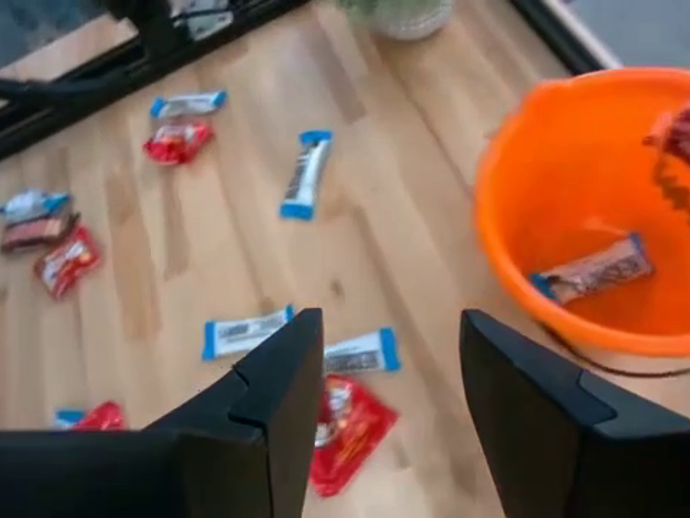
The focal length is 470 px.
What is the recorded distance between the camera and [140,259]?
489 mm

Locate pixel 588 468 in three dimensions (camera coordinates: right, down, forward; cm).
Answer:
(3.2, 2.8, 6.0)

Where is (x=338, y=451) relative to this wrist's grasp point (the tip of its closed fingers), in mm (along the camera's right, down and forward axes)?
(-18, 124, 239)

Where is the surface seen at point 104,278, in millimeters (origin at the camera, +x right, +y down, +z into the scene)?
(-250, 20, 493)

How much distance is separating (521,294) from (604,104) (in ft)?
0.459

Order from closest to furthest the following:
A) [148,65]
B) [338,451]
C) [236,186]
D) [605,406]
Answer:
[605,406] → [338,451] → [236,186] → [148,65]

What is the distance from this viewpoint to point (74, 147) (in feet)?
1.935

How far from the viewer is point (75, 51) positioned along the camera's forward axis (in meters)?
0.668

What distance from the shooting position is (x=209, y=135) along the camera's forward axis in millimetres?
526

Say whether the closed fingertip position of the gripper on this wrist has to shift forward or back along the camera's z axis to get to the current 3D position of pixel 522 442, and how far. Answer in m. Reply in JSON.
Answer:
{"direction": "back", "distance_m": 0.031}

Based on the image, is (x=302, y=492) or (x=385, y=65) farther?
(x=385, y=65)

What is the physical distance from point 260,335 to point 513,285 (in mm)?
231

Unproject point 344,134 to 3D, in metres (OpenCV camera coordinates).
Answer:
(0.000, -0.126, 0.476)

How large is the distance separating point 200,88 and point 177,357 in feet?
1.065

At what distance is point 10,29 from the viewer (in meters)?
2.292

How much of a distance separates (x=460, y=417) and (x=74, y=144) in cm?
55.7

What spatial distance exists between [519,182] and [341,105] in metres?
0.249

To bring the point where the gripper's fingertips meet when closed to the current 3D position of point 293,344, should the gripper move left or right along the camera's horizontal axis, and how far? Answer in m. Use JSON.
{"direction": "left", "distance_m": 0.023}

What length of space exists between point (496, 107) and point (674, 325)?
0.244 meters

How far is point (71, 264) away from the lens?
492mm

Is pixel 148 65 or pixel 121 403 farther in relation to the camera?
pixel 148 65

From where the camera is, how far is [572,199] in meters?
0.353

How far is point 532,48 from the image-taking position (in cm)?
45.1

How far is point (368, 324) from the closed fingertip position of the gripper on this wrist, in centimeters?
28.5

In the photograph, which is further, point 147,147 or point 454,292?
point 147,147

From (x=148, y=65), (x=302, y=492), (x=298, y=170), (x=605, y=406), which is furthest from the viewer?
(x=148, y=65)

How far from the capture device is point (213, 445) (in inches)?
1.60
